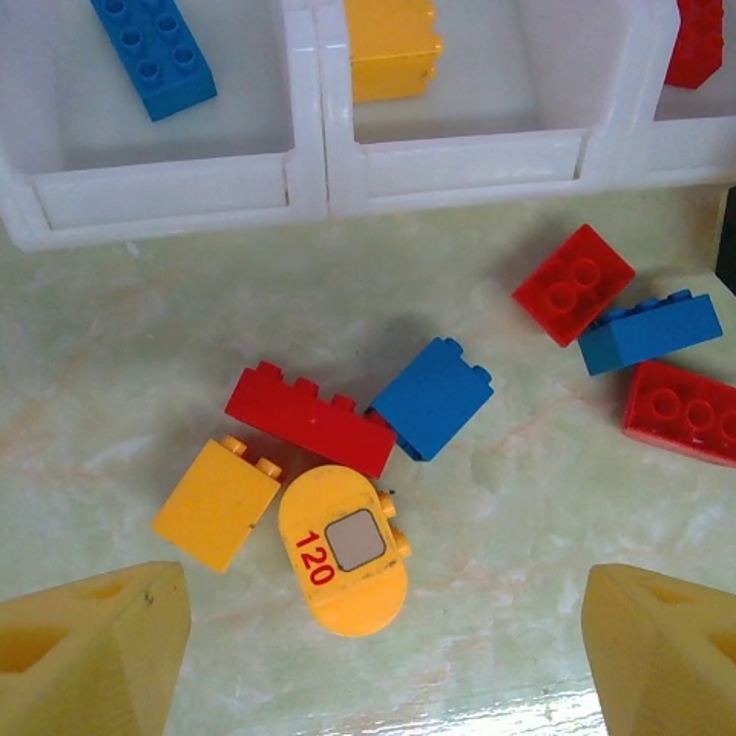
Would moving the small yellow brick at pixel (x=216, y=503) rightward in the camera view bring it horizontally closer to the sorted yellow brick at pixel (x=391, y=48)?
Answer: yes
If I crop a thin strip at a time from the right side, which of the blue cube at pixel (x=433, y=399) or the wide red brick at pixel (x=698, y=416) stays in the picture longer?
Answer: the blue cube
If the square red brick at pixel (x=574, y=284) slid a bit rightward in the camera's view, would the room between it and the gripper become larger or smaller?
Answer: larger
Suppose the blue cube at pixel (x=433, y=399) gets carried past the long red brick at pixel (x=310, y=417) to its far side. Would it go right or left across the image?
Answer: left
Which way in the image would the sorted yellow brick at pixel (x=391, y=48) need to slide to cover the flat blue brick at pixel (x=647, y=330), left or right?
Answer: right
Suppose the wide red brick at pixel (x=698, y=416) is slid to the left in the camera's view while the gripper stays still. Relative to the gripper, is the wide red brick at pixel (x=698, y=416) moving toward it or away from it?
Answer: toward it
